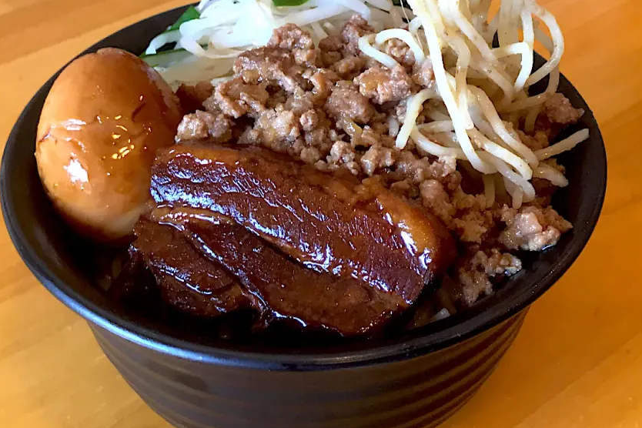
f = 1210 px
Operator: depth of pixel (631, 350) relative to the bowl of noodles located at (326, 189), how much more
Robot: Roughly 60 mm
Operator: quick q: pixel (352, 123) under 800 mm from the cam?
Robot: Yes
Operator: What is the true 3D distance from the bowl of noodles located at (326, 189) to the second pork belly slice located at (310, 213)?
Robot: Roughly 9 mm
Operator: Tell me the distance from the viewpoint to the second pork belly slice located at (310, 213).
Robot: Roughly 354 mm
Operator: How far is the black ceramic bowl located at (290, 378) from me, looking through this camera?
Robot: Roughly 319 mm
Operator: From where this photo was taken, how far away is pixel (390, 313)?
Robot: Roughly 344 mm
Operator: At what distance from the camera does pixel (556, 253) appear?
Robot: Roughly 345 mm
